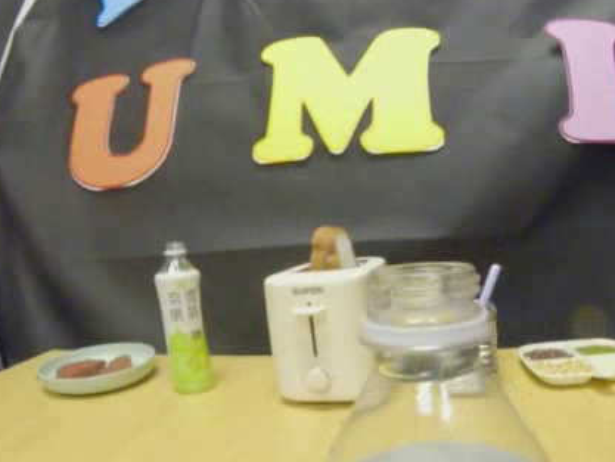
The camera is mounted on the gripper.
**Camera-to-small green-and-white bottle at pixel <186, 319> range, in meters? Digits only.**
0.583

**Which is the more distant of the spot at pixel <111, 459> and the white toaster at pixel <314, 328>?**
white toaster at pixel <314, 328>

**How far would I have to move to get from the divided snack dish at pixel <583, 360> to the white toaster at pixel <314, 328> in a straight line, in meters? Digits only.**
0.315

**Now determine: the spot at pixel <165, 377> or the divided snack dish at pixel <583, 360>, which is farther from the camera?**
spot at pixel <165, 377>

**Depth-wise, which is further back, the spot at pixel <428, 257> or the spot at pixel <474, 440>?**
spot at pixel <428, 257>

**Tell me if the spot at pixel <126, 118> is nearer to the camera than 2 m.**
Yes.

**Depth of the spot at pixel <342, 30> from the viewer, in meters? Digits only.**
0.849

